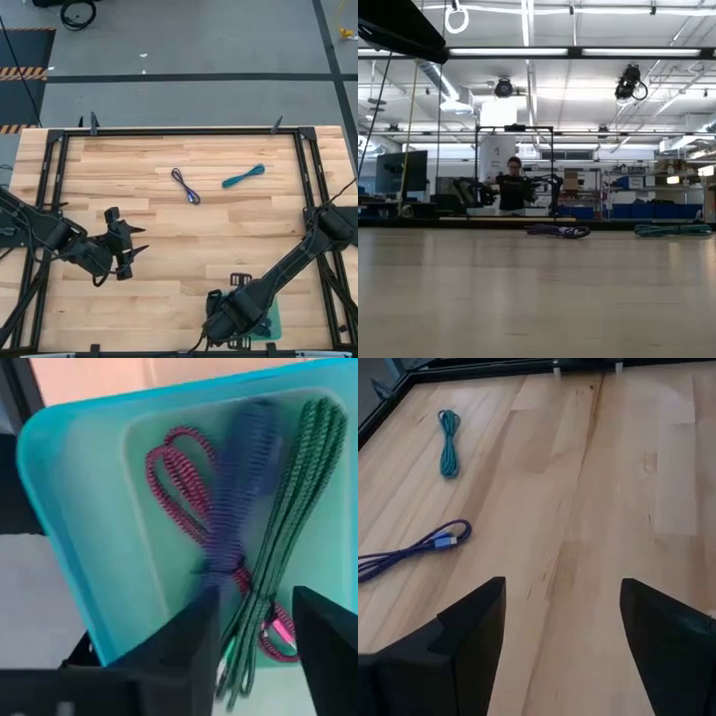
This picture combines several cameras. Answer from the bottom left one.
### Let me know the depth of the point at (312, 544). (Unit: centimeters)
17.5 cm.

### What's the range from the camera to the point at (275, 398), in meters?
0.143 m.

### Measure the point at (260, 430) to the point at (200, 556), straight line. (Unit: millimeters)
76 mm.

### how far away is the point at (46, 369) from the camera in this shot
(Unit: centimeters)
16.8 cm.

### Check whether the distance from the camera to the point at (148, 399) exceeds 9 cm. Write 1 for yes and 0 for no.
1

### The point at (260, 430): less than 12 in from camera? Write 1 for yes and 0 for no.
1

